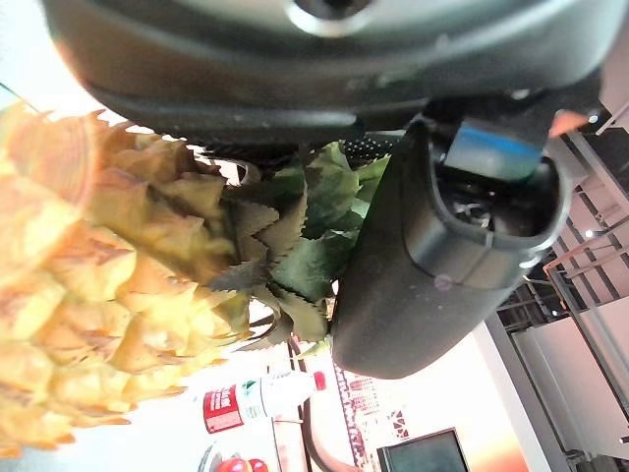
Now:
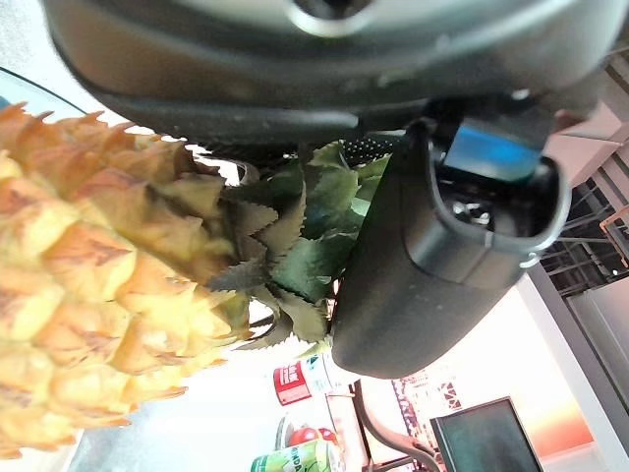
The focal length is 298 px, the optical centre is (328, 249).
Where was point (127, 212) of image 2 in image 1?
moved
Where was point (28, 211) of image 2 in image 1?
moved
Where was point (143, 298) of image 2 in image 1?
moved
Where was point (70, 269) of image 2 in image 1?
moved
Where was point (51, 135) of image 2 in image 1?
moved
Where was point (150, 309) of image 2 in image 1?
moved
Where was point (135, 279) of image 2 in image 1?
moved
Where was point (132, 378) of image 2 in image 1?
moved
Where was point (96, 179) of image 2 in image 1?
moved
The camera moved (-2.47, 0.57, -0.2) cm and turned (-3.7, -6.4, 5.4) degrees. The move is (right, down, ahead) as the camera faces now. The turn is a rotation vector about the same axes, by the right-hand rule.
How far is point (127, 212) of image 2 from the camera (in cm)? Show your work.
Match in image 1: it moved, so can't triangulate
Estimated depth ≈ 8.4 cm
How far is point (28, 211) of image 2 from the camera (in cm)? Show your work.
Match in image 1: it moved, so can't triangulate
Estimated depth ≈ 7.3 cm
